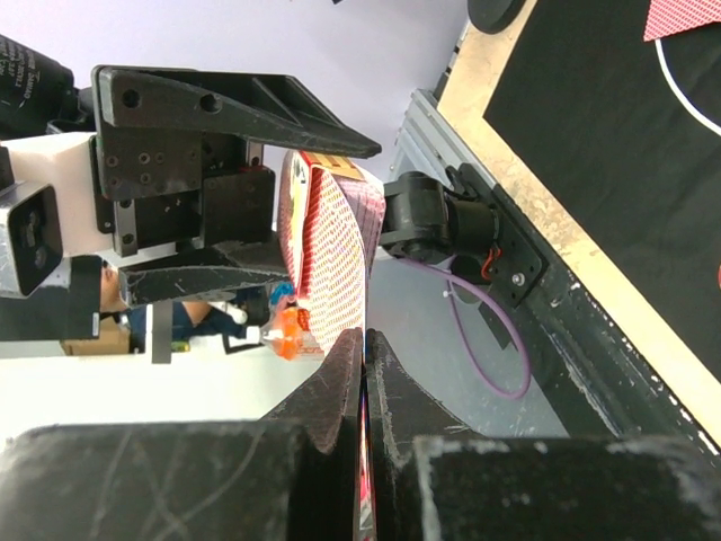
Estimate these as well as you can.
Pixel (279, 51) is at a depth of 664 millimetres.
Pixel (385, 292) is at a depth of 828 millimetres.
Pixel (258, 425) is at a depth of 34 millimetres.
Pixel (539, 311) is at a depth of 506 millimetres.
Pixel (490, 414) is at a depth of 567 millimetres.
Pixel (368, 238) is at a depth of 184 millimetres.
